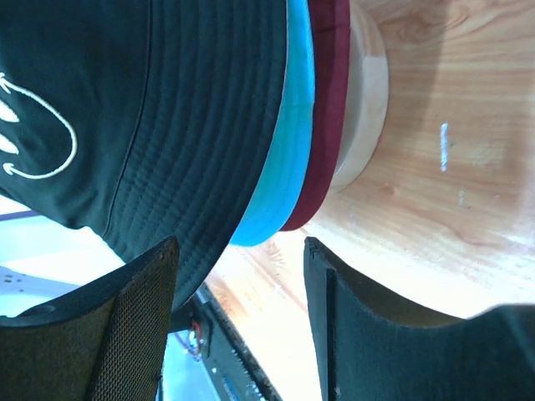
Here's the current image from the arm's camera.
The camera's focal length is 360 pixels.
### Which side of the dark brim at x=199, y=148, left or right in the image, would need padding to protect it from a sideways knock against the maroon hat at x=332, y=91?
right

### If this photo were rotated 90 degrees counterclockwise, would the dark brim be below or above the black hat at x=99, y=102?
above

### From the camera's spot, on which side of the black hat at x=99, y=102 should I tell someone to look for the maroon hat at x=332, y=91, right or left?
right

